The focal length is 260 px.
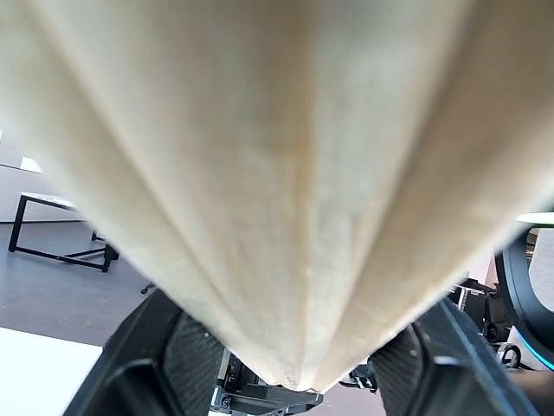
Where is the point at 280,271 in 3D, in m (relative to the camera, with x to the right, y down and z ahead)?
(-0.001, 0.011, 0.063)

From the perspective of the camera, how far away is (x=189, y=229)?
6.2 cm

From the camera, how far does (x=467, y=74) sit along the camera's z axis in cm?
5.4

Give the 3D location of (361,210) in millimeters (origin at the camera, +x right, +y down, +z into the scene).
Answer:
(16, -3, 58)

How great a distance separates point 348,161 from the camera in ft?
0.181

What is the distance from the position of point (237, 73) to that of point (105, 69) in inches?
1.68

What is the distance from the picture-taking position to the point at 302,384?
0.079 metres

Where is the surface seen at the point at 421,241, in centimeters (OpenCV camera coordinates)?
(3.1, 0.4, 6.0)

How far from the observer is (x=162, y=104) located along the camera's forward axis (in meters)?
0.058

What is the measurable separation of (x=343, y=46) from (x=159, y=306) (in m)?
0.068

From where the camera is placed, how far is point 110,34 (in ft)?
0.221

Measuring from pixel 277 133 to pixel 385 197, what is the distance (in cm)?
2.7

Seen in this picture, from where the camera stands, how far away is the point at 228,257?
0.210ft

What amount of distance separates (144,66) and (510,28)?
0.266ft

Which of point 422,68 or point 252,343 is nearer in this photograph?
point 422,68

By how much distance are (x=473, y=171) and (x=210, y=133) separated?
5.7 centimetres

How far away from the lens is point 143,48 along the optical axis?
0.061 m

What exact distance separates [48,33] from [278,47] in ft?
0.281

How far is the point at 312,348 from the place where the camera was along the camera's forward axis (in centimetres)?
7.0
